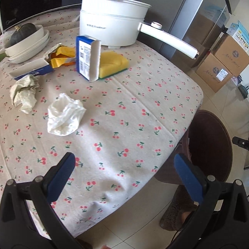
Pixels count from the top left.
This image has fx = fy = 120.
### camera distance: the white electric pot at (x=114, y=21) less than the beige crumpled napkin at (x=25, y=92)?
no

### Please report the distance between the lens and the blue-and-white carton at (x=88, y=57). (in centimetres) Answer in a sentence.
The blue-and-white carton at (x=88, y=57) lies at roughly 18.4 centimetres from the camera.

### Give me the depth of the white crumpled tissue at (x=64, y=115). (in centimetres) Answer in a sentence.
The camera's distance to the white crumpled tissue at (x=64, y=115) comes out to 16.6 centimetres.

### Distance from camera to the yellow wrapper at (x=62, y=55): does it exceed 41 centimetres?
no

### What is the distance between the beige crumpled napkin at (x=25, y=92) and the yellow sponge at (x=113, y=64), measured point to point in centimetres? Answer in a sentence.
The segment joining the beige crumpled napkin at (x=25, y=92) and the yellow sponge at (x=113, y=64) has a length of 20.2 centimetres.

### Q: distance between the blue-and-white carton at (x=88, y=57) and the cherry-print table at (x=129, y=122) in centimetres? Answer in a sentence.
A string stretched from the blue-and-white carton at (x=88, y=57) to the cherry-print table at (x=129, y=122) would measure 14.3 centimetres.

